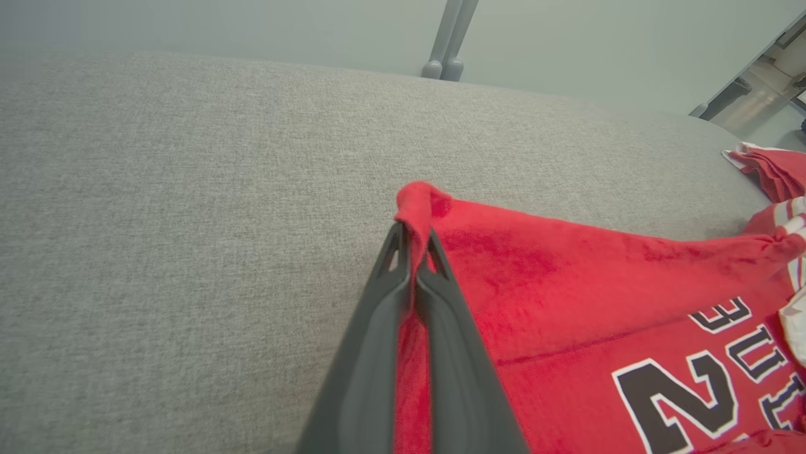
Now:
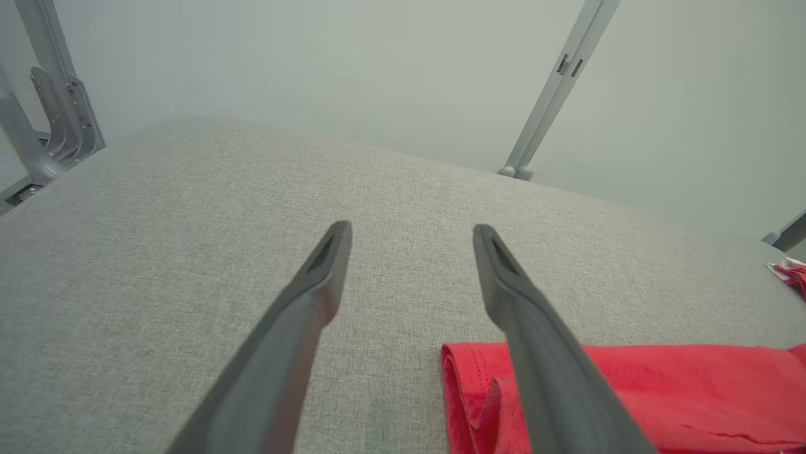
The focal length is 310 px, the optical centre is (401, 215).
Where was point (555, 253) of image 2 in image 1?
[494, 196]
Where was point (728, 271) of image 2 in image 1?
[689, 170]
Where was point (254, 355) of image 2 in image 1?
on the gripper
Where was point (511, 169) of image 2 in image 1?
[438, 63]
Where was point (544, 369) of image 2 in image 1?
on the gripper
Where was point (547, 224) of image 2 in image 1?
[481, 148]
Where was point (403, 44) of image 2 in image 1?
out of view
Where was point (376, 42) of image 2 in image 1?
out of view
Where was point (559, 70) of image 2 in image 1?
out of view
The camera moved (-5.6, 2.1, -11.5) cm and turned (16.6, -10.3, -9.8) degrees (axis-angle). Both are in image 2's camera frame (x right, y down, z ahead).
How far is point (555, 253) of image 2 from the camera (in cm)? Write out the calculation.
Match in image 1: (494, 196)
Lens distortion: small
Without the rotation = (494, 196) rotated by (-16.6, 10.3, 9.8) degrees = (557, 312)
Disparity in y = 312 − 253 = 59 px
Pixels from centre = 312 − 215 = 97 px
Depth = (focal length × move down − pixels from centre × move ahead) / disparity = (310 × 2.1 − 97 × (-11.5)) / 59 = (651 − (-1115.5)) / 59 = 1766.5 / 59 = 29.9 cm
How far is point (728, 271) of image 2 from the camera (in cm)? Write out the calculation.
Match in image 1: (689, 170)
Lens distortion: too large to triangulate
Depth by eye ≈ 36.1 cm
